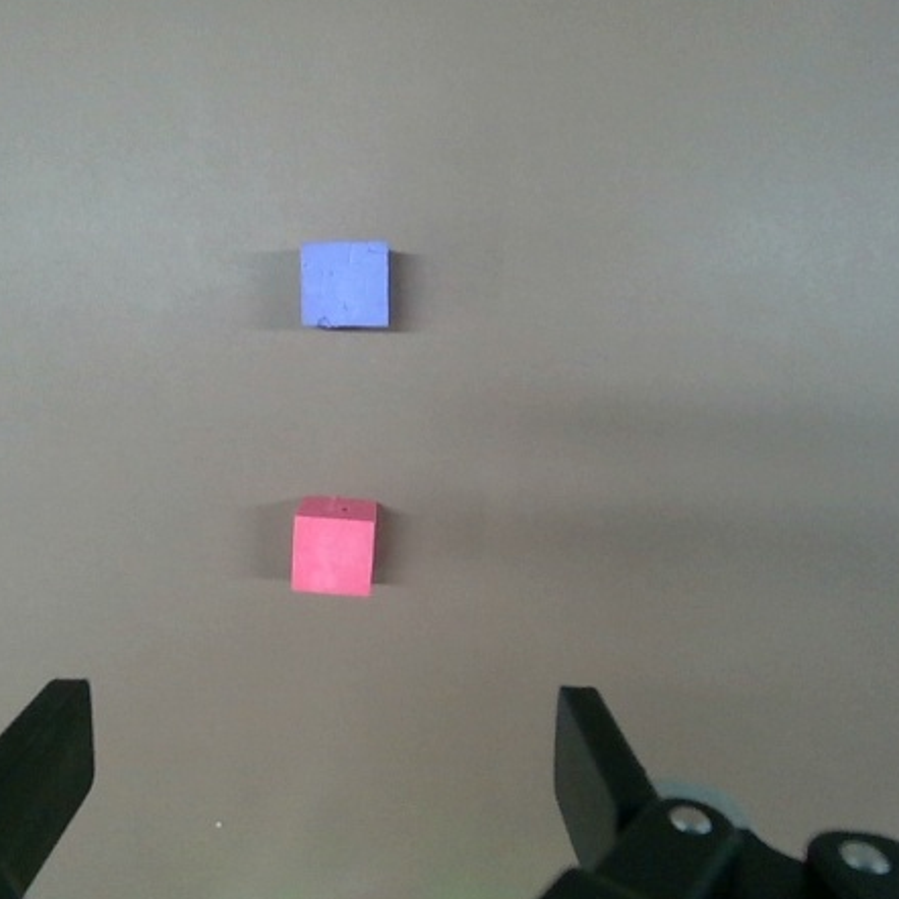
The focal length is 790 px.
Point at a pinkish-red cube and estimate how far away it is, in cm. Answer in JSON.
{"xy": [332, 544], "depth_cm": 58.8}
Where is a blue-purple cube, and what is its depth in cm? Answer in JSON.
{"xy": [344, 283], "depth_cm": 55.9}
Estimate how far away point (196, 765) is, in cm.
68.5
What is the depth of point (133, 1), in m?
0.59
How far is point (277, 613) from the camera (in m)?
0.66
